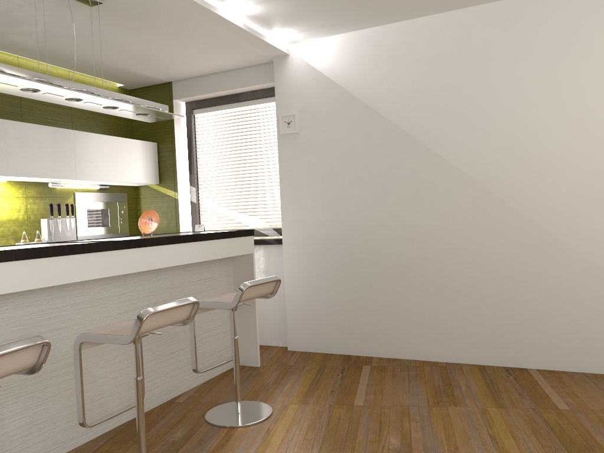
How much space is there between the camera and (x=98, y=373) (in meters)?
3.06

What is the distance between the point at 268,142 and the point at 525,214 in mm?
2466

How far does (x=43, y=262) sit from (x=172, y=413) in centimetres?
138

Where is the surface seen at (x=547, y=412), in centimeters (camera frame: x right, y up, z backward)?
(144, -109, -308)

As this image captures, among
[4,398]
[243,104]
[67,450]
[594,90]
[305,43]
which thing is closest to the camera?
[4,398]

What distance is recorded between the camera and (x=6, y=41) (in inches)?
158

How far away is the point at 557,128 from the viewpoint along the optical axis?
3767 millimetres

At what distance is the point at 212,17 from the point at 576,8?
2572 mm

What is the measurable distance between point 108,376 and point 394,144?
2732 mm

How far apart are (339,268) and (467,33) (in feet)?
6.99

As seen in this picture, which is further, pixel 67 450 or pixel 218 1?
pixel 218 1

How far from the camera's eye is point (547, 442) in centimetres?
269

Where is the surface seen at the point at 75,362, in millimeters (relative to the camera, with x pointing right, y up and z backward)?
(-1038, -624, -2401)

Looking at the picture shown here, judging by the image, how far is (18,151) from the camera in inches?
159

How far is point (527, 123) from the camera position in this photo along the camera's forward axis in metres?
3.85

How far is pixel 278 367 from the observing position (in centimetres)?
427

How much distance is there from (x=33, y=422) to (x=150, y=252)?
1092 millimetres

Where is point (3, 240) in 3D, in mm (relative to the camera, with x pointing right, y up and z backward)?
(-2432, -118, -4259)

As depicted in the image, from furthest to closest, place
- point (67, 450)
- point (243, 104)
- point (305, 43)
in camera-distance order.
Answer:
point (243, 104), point (305, 43), point (67, 450)

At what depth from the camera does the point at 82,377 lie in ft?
7.87

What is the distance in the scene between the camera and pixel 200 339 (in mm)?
3950

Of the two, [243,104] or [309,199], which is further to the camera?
[243,104]

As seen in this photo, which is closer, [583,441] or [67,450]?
[583,441]
